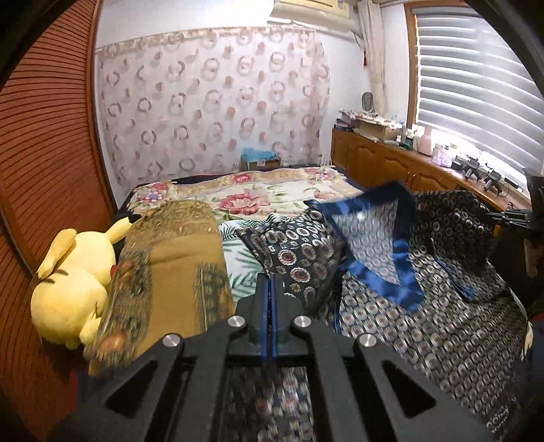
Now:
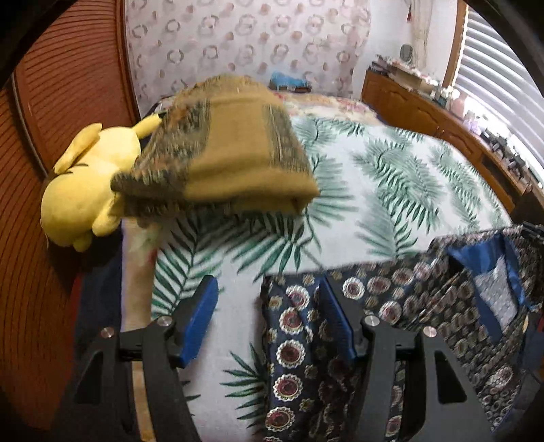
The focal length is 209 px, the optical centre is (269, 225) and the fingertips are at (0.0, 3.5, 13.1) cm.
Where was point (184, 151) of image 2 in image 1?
[134, 322]
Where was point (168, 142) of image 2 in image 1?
[121, 308]
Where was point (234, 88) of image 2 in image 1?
[177, 227]
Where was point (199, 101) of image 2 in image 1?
[142, 256]
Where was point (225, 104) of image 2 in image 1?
[163, 262]
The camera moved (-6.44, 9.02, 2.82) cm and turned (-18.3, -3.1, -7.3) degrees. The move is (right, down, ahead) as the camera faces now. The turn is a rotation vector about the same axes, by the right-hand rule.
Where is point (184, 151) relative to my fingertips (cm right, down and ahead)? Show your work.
Same point in image 1: (134, 322)
Lens distortion: too large to triangulate
Depth by eye ≈ 16.6 cm
Right of the camera ≈ -7.5 cm
Down from the camera ≈ -6.6 cm
Offset = (right, down, depth) − fingertips = (-7.5, -6.6, 16.6) − (0.0, 3.5, 13.1) = (-7.5, -10.1, 3.5) cm
Would the fingertips close on that exact spot? no
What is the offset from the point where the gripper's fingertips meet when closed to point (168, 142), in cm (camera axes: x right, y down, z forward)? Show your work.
Same point in image 1: (121, 308)
Lens distortion: too large to triangulate
Depth by eye ≈ 17.4 cm
Right of the camera ≈ -9.8 cm
Down from the camera ≈ -8.0 cm
Offset = (right, down, depth) − fingertips = (-9.8, -8.0, 17.4) − (0.0, 3.5, 13.1) = (-9.8, -11.5, 4.3) cm
Would the fingertips close on that exact spot? no
